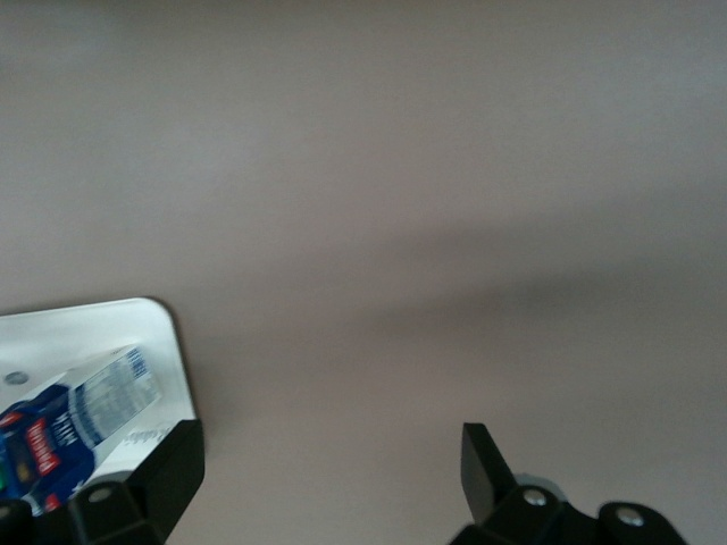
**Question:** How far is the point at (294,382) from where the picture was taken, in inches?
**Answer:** approximately 20.2 in

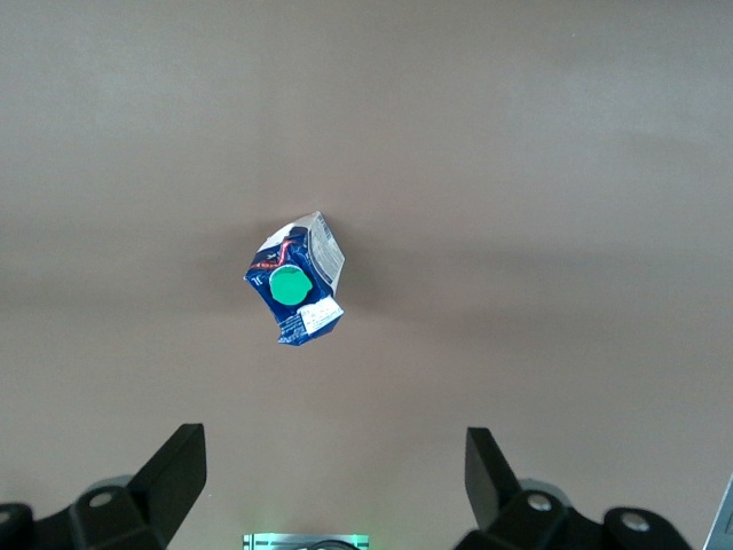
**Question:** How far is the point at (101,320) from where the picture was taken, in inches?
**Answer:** approximately 22.3 in

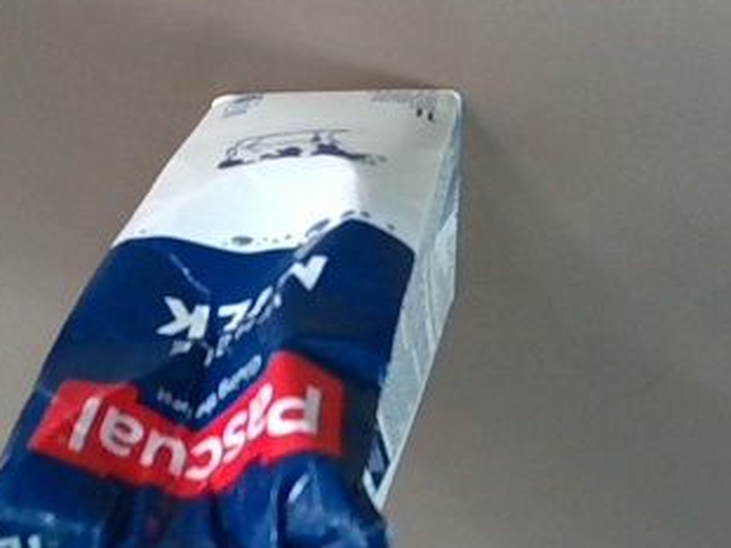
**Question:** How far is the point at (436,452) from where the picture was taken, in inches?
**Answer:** approximately 13.0 in

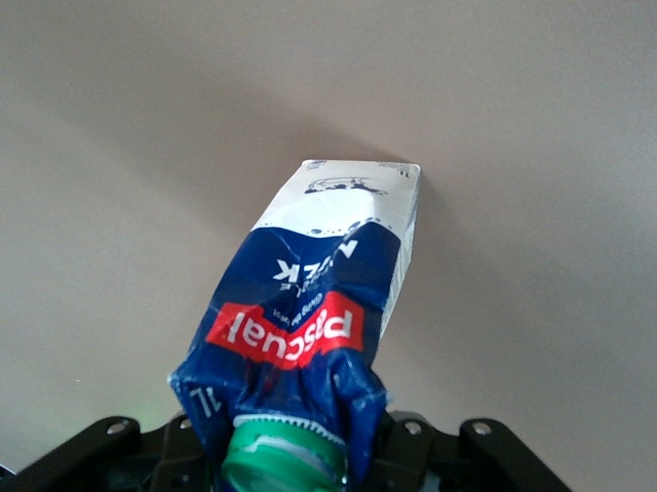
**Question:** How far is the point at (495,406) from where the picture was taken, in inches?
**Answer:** approximately 12.2 in

